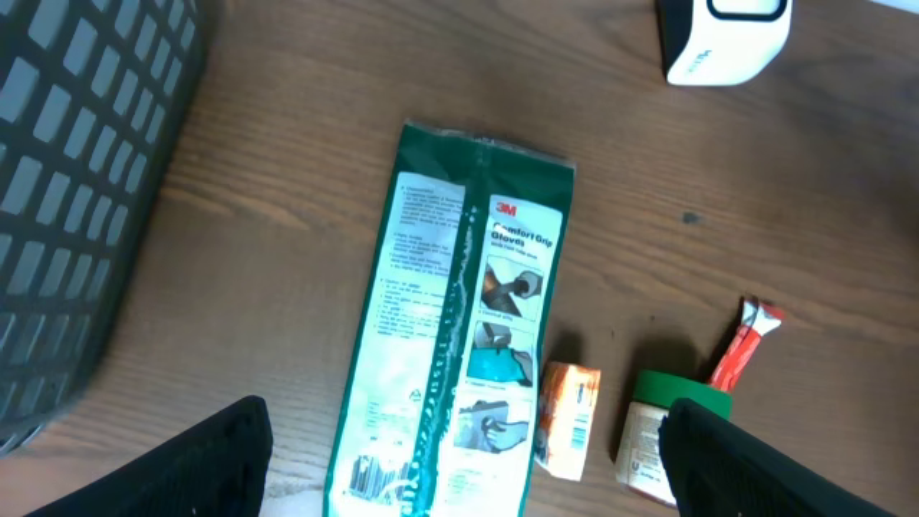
1. Is the small orange box at (569,379) narrow enough to be grasped by fingers that can open only to 2 centimetres?
Options: Yes | No
No
2. Camera directions only: what left/right, up/down and forward/back move takes the small orange box at (569,379) to the green glove package at (432,453)?
Options: 9.4 centimetres to the right, 4.6 centimetres down, 1.2 centimetres back | 9.4 centimetres to the left, 4.6 centimetres down, 1.2 centimetres back | 9.4 centimetres to the left, 4.6 centimetres up, 1.2 centimetres back | 9.4 centimetres to the right, 4.6 centimetres up, 1.2 centimetres back
9.4 centimetres to the left, 4.6 centimetres down, 1.2 centimetres back
